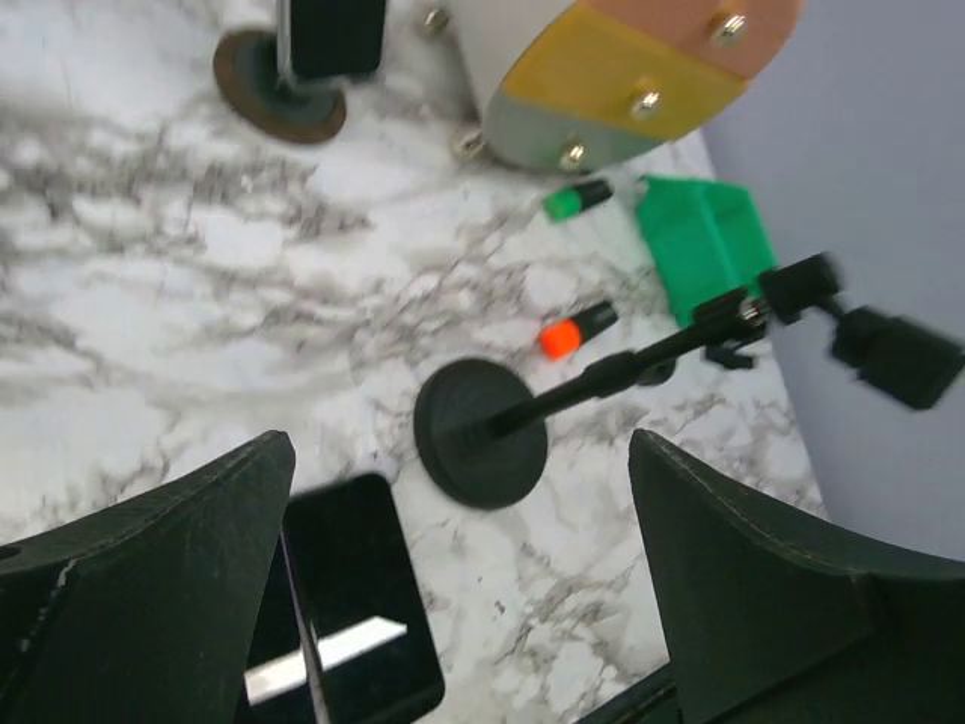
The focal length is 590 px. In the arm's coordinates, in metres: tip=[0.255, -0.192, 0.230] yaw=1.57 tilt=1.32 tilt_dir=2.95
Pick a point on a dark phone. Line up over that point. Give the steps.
Dark phone: at (353, 573)
Going straight down, the gripper lands at: (227, 531)
Gap right in the image ≈ 0.072 m
Gap up in the image ≈ -0.020 m
Image right, in the arm's axes = (cos(yaw), sin(yaw)) = (cos(1.57), sin(1.57)) = (0.001, 1.000)
Image up, in the arm's axes = (-sin(yaw), cos(yaw)) = (-1.000, 0.001)
Move = gap right × image right + gap up × image up = 0.072 × (0.001, 1.000) + (-0.020) × (-1.000, 0.001) = (0.020, 0.072) m
Goal = tip + move = (0.255, -0.192) + (0.020, 0.072) = (0.275, -0.120) m
Distance to move = √(0.020² + 0.072²) = 0.075 m
Lined up already (within 0.02 m)? 0.075 ≥ 0.02, so no
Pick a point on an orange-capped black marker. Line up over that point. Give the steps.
Orange-capped black marker: at (567, 335)
Going straight down, the gripper lands at: (227, 531)
Gap right in the image ≈ 0.245 m
Gap up in the image ≈ 0.178 m
Image right, in the arm's axes = (cos(yaw), sin(yaw)) = (cos(1.57), sin(1.57)) = (0.001, 1.000)
Image up, in the arm's axes = (-sin(yaw), cos(yaw)) = (-1.000, 0.001)
Move = gap right × image right + gap up × image up = 0.245 × (0.001, 1.000) + 0.178 × (-1.000, 0.001) = (-0.178, 0.245) m
Goal = tip + move = (0.255, -0.192) + (-0.178, 0.245) = (0.077, 0.053) m
Distance to move = √((-0.178)² + 0.245²) = 0.303 m
Lined up already (within 0.02 m)? 0.303 ≥ 0.02, so no
